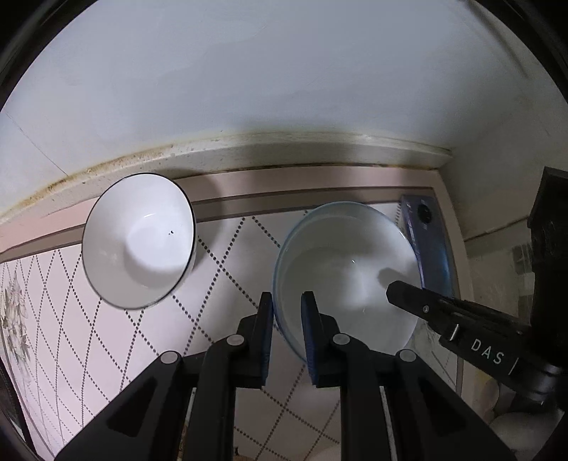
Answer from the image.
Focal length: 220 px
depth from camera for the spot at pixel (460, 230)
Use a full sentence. Seen from the camera, the spot at pixel (460, 230) lies at a depth of 11.7 in.
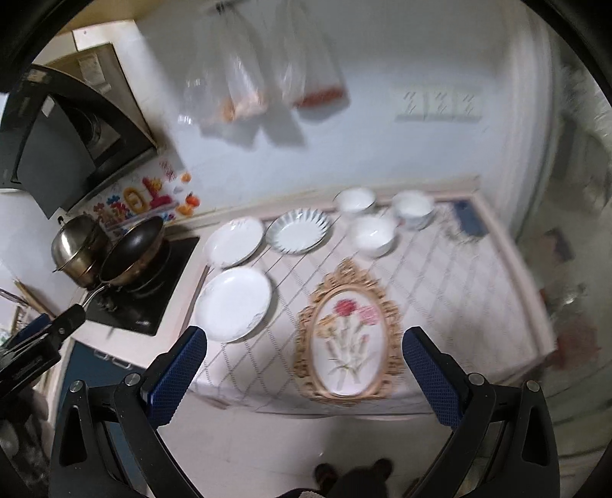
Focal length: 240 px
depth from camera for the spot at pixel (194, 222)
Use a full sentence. Seen from the camera, the spot at pixel (194, 222) lies at a depth of 33.2 in.
